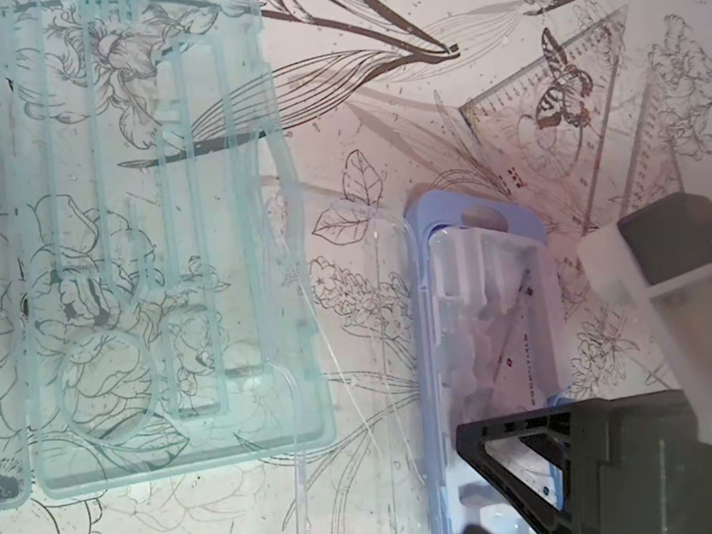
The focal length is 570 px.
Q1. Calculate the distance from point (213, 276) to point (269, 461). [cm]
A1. 9.0

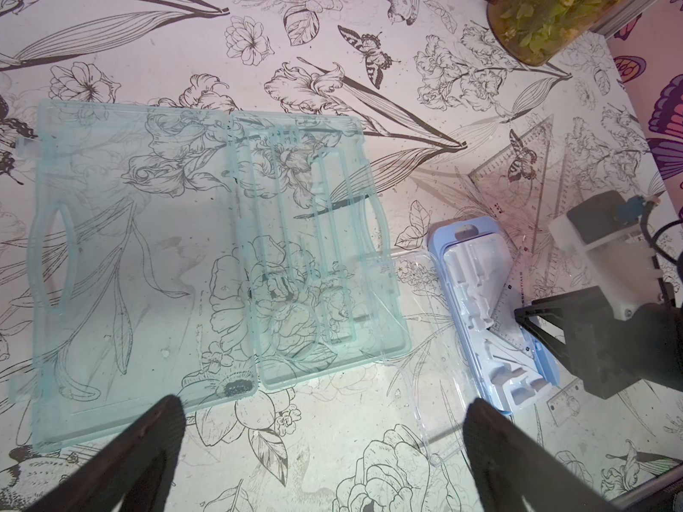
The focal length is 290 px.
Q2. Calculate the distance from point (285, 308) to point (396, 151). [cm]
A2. 22.7

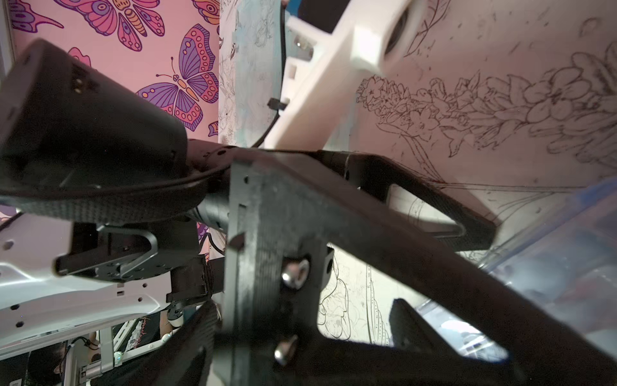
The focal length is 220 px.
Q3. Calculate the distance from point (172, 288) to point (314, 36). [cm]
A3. 41.4

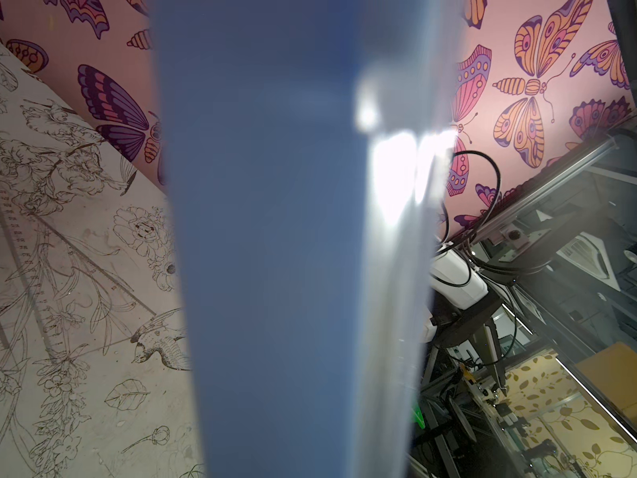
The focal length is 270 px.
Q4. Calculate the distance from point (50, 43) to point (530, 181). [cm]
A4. 107.1

